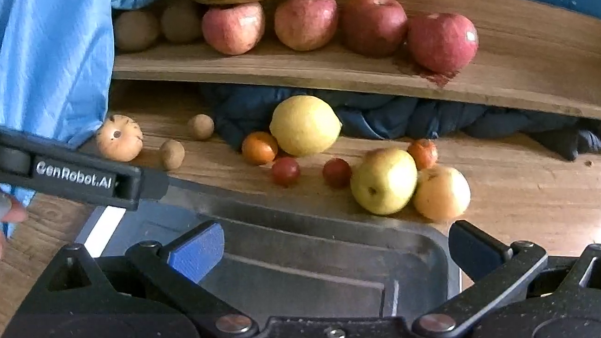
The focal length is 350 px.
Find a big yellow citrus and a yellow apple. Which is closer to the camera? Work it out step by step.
Big yellow citrus: pixel (305, 125), depth ~ 30.7 cm
Yellow apple: pixel (441, 194), depth ~ 26.5 cm
Comparison: 26.5 < 30.7
Closer to the camera: yellow apple
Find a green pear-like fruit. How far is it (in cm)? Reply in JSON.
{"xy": [383, 181], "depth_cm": 25.7}
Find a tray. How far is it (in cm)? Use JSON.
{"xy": [332, 228], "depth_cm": 26.5}
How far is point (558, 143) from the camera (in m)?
0.34
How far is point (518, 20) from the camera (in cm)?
35.7
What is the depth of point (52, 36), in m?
0.26
